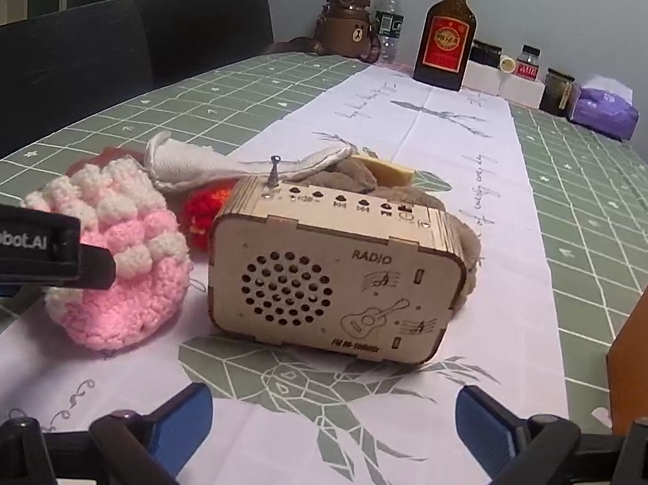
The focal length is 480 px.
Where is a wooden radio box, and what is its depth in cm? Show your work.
Pixel: (355, 274)
Edges: (210, 251), (458, 292)
Apparent span = sqrt((458 - 210)^2 + (292 - 251)^2) = 251 px
Actual span ≈ 11.3 cm
Distance from the camera = focal length * actual span / apparent span = 480 * 11.3 / 251 = 21.6 cm
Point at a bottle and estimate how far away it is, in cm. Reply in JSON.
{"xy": [390, 7], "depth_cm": 91.6}
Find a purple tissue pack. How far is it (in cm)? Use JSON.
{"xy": [603, 112], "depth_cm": 84.2}
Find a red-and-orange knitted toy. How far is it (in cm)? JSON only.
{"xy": [204, 203], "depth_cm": 27.2}
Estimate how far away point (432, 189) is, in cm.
43.3
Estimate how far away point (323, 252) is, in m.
0.20
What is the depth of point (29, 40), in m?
0.39
